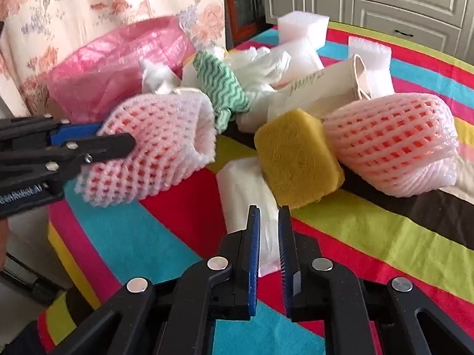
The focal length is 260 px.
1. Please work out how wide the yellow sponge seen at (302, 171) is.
Around 5.2 centimeters.
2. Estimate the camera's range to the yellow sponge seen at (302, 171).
Around 18.1 centimeters.
